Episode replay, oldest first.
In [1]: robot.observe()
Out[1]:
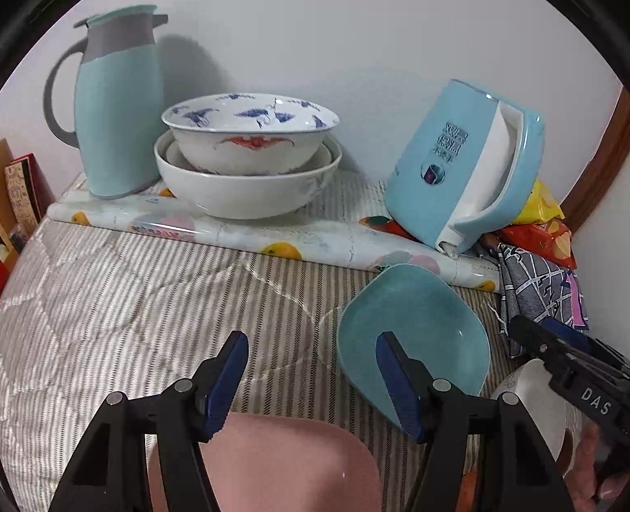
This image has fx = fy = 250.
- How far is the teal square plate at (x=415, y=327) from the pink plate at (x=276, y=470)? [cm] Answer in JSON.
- {"answer_cm": 16.7}
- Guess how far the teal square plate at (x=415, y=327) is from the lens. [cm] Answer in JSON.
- {"answer_cm": 21.1}
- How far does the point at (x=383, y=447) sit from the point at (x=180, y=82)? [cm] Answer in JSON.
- {"answer_cm": 46.7}
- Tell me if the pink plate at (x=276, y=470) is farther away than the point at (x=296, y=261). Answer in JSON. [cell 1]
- {"answer": false}
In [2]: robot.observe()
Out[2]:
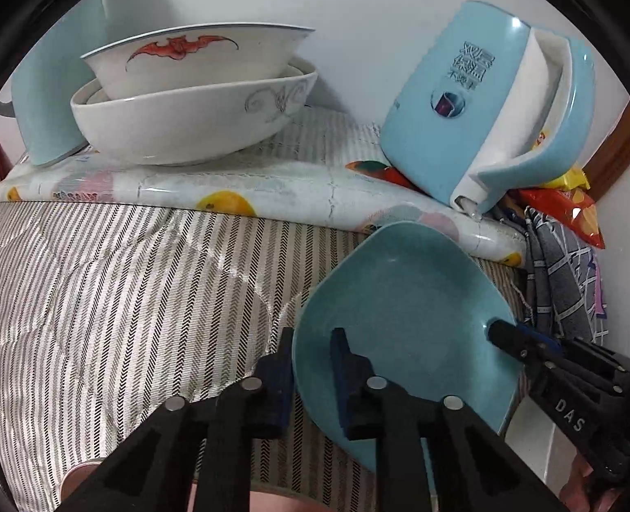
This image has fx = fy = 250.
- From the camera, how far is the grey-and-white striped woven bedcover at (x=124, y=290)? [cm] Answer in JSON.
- {"answer_cm": 11.3}
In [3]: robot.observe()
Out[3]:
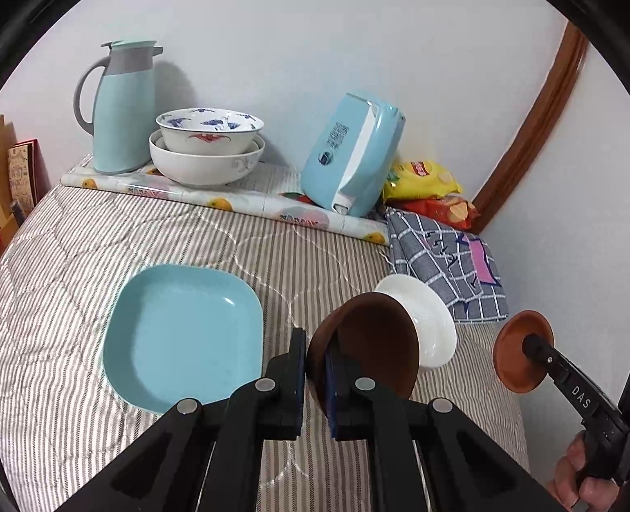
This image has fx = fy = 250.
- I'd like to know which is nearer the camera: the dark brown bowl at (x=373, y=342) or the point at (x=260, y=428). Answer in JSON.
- {"answer": "point at (x=260, y=428)"}
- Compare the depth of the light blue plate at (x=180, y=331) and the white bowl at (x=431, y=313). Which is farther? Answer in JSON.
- {"answer": "white bowl"}
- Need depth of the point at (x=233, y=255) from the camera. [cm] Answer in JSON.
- {"answer_cm": 30.1}
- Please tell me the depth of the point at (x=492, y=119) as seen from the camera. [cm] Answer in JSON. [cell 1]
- {"answer_cm": 16.9}
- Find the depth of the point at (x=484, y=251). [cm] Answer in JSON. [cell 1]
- {"answer_cm": 29.9}
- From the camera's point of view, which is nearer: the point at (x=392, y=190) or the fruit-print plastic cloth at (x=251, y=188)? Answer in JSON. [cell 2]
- {"answer": "fruit-print plastic cloth at (x=251, y=188)"}
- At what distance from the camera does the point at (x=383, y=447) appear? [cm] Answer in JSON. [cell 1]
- {"answer_cm": 14.4}
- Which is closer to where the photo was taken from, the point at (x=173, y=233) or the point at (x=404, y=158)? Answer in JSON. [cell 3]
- {"answer": "point at (x=173, y=233)"}
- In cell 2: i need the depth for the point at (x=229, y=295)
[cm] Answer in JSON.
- {"answer_cm": 12.8}
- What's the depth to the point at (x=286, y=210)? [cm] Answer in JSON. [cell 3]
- {"answer_cm": 35.6}
